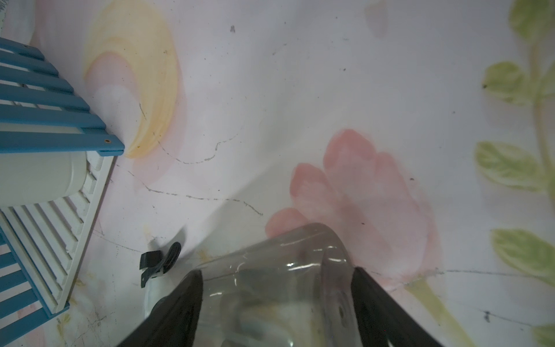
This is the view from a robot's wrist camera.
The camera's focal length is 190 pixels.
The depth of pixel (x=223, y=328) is 16.6 centimeters.
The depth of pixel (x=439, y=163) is 11.2 centimeters.
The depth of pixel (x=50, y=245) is 26.5 centimeters.
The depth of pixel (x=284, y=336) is 15.1 centimeters.
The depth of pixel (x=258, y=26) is 14.4 centimeters.
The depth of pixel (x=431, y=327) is 12.2 centimeters.
